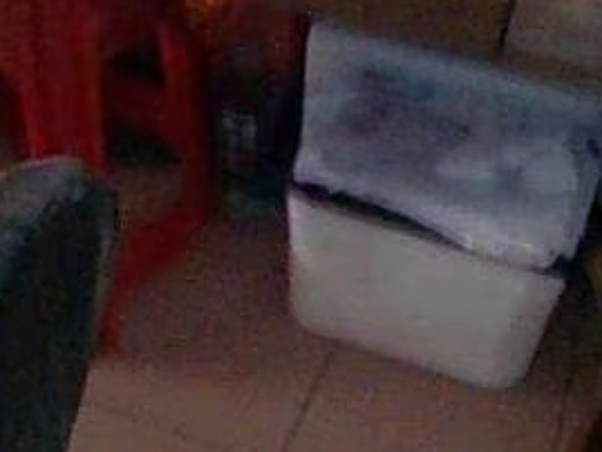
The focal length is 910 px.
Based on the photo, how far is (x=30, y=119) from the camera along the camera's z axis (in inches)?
35.14

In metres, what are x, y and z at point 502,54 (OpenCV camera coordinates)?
(0.244, -0.208, 1.086)

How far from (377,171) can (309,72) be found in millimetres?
234

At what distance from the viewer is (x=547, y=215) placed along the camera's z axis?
3.011 feet

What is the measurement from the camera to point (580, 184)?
95.1cm

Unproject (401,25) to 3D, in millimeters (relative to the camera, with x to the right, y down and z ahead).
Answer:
(122, -244, 1092)

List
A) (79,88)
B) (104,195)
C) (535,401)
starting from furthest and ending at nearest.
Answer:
(535,401), (79,88), (104,195)

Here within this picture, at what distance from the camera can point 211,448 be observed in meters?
0.997

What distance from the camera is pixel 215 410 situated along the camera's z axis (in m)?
1.033

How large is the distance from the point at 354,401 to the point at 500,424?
0.544 feet

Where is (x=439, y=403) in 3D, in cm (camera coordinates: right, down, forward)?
(15.9, 20.2, 105.9)

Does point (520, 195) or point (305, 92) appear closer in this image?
point (520, 195)

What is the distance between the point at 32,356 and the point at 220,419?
0.971 meters

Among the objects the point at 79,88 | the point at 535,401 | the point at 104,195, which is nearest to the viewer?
the point at 104,195

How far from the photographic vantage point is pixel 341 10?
43.62 inches

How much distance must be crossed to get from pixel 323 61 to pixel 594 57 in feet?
1.067

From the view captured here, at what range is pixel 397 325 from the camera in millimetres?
1053

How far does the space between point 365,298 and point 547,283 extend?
213 millimetres

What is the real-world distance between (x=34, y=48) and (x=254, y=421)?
462mm

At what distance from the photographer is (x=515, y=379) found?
107.2cm

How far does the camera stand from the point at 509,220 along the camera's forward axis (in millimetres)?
915

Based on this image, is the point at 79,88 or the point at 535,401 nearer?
the point at 79,88

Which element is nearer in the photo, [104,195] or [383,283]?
[104,195]
